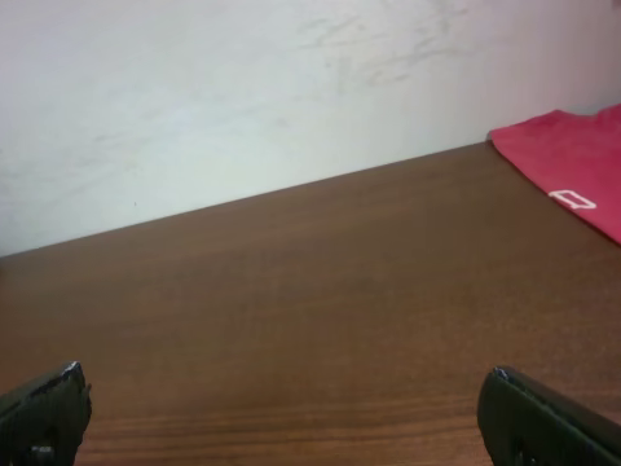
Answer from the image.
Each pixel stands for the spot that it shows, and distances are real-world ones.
the spot at (610, 398) distance from the spot at (128, 165) ... 0.616 metres
camera range to the spot at (339, 51) ... 0.538 metres
measured depth of the spot at (199, 412) ... 0.314 metres
range to the spot at (128, 165) ... 0.622 metres
straight-line distance the spot at (424, 378) to the spot at (365, 404) ... 0.045 metres
